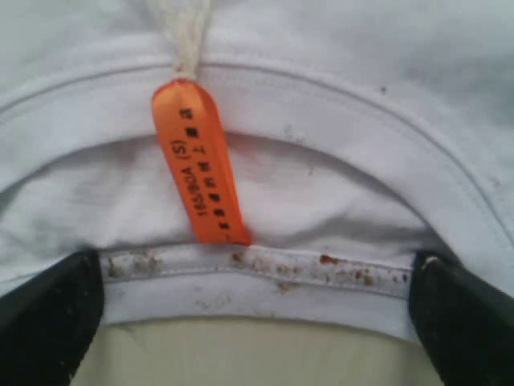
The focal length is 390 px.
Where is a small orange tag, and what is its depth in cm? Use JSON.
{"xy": [188, 125], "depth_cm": 8.6}
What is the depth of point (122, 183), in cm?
10.7
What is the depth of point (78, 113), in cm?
10.0
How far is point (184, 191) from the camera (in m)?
0.095
